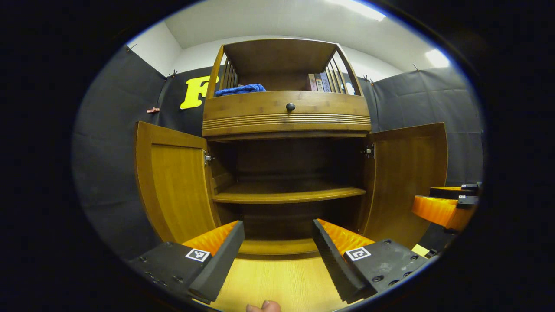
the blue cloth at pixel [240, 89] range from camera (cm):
45.8
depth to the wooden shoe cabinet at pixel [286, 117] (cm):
41.1
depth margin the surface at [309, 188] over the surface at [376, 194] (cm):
17.3
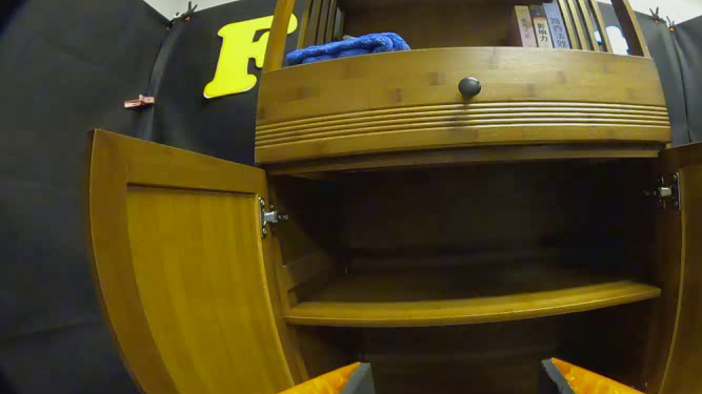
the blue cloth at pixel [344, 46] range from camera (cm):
49.4
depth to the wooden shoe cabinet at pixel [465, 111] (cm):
39.0
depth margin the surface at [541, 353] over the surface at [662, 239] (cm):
34.0
